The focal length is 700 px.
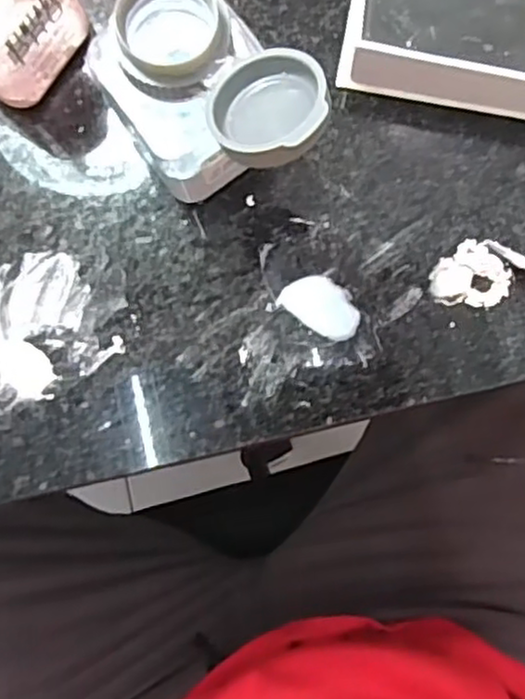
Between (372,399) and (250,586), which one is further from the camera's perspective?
(250,586)

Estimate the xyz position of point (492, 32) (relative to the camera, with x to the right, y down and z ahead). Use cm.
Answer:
(7.1, -9.7, 20.9)

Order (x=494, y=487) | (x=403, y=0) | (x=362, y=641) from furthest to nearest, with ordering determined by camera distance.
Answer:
(x=494, y=487)
(x=362, y=641)
(x=403, y=0)

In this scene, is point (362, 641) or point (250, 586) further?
point (250, 586)

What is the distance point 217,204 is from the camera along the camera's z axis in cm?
23.2

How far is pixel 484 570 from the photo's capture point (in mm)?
446

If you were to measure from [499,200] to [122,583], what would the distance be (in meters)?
0.433

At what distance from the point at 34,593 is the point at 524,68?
48.6 centimetres

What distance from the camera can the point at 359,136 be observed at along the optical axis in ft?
0.760

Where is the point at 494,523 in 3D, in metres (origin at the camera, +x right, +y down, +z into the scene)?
(0.151, 0.113, 0.450)

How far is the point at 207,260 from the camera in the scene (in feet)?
0.757

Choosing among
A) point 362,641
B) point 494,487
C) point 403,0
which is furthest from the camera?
point 494,487

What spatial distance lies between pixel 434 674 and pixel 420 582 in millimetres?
80

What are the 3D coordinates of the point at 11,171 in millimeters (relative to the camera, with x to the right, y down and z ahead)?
(-82, -59, 235)

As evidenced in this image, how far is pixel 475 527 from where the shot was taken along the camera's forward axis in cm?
45.0

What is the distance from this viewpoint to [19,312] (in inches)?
9.10

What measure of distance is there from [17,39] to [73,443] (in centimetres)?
12.2

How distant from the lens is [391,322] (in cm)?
22.6

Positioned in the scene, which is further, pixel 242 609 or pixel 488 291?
pixel 242 609

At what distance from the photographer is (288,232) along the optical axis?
0.755 feet

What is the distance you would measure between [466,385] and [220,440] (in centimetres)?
8.1

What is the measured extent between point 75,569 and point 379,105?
0.437 m

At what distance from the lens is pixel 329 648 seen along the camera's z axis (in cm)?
40.3
